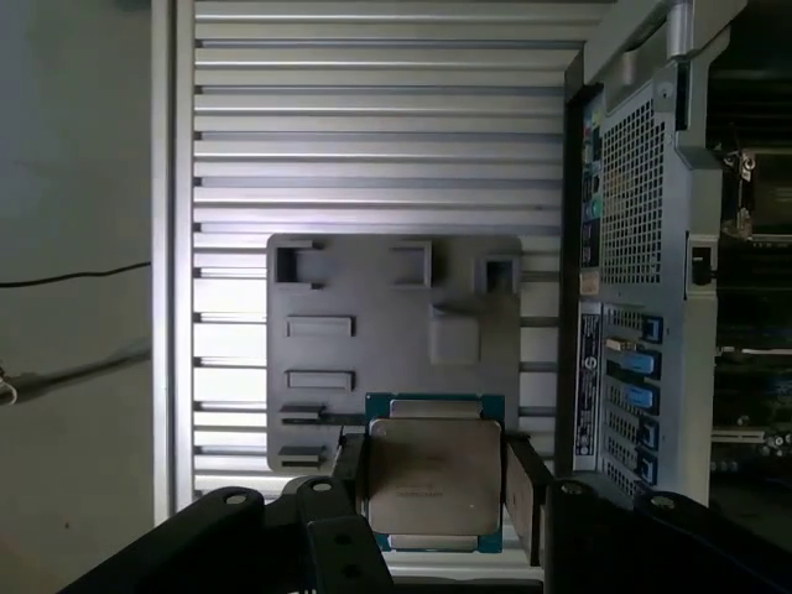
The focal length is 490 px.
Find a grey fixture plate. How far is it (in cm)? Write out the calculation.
Position in the image: (373, 297)
Edges: (267, 353), (519, 353)
Apparent size = 519 - 267 = 252 px
Physical size: about 21.7 cm
Depth = focal length * physical size / apparent size = 490 * 21.7 / 252 = 42.2 cm
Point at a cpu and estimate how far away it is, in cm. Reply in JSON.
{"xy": [434, 470], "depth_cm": 15.7}
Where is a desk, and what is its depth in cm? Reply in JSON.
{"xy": [373, 123], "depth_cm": 42.1}
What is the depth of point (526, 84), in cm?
41.6
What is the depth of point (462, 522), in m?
0.16
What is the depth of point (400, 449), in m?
0.16
